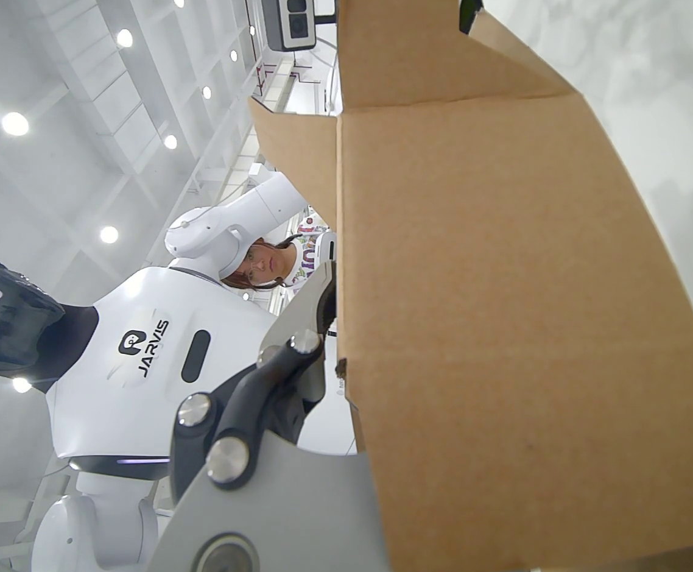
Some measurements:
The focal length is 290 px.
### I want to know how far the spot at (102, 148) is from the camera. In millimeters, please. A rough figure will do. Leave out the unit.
3872

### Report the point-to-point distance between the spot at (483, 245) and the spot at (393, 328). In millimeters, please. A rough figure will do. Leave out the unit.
31

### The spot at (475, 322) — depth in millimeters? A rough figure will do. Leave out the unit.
63

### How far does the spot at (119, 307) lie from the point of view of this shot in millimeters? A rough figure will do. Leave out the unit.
402

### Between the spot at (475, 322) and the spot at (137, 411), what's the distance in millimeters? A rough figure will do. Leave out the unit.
419

